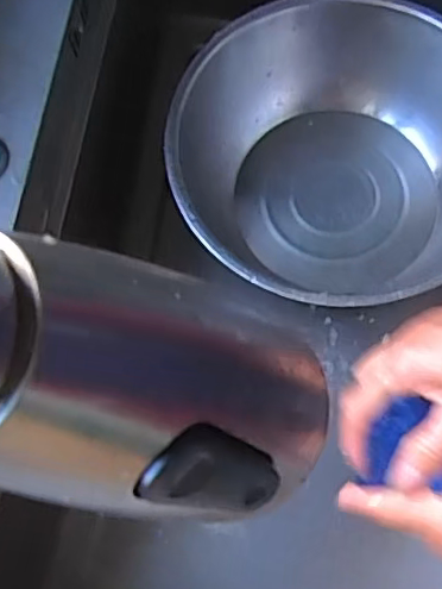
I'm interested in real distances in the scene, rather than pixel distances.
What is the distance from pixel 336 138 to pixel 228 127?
111 mm

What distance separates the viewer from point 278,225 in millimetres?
651

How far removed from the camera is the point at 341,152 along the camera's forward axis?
0.67 metres

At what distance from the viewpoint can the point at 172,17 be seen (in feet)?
2.41

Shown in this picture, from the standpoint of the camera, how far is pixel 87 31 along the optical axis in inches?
19.99

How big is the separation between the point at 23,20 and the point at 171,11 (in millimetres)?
274

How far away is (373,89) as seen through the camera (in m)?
0.66

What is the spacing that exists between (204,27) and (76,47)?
0.27 meters

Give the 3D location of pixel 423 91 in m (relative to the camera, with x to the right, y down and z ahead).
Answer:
(0.194, -0.194, 0.637)

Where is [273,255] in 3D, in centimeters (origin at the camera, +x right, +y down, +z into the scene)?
(5.1, -3.7, 63.8)

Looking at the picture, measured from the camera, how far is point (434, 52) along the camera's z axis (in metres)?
0.61

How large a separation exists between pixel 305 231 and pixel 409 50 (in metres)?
0.19

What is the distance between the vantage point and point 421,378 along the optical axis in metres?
0.34

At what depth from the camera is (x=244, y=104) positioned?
2.165 ft

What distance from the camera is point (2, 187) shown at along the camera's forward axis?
0.44 metres

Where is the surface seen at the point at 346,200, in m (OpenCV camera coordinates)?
(0.123, -0.091, 0.654)
